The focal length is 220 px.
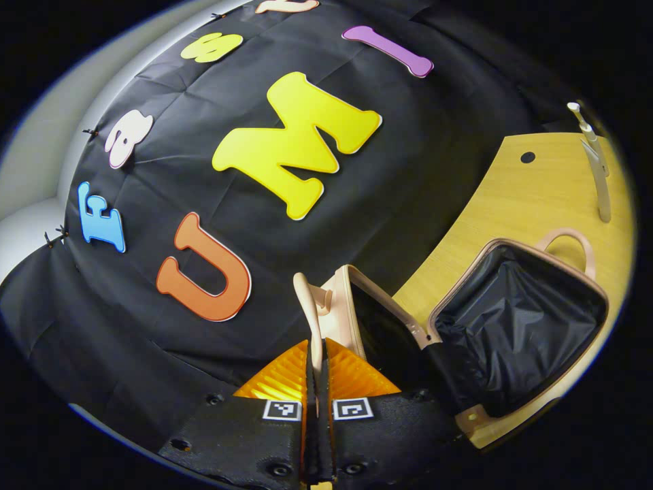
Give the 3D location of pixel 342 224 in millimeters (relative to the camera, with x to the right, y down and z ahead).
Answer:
(34, -50, 452)

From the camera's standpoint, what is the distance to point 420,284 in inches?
18.19

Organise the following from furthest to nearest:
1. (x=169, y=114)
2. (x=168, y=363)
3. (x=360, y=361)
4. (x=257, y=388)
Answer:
1. (x=168, y=363)
2. (x=169, y=114)
3. (x=360, y=361)
4. (x=257, y=388)

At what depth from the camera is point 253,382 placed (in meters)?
0.079

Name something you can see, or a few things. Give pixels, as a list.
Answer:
- wooden desk (517, 197)
- suitcase lid (361, 313)
- white tube (603, 197)
- white pump bottle (592, 146)

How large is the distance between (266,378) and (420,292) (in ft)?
1.431

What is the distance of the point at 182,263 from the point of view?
46.9 cm

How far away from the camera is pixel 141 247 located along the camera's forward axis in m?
0.446

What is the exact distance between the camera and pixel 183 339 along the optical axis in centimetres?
49.0

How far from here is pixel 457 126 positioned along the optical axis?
0.388m

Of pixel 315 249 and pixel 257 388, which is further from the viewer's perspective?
pixel 315 249

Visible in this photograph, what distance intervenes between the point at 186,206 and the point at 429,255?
23.93 inches

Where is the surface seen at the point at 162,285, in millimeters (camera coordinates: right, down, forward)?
(-476, 133, 482)

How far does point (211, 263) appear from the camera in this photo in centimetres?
47.5

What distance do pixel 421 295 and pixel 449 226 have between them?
20.3cm

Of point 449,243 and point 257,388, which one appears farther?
point 449,243

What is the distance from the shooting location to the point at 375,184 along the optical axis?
0.427 m
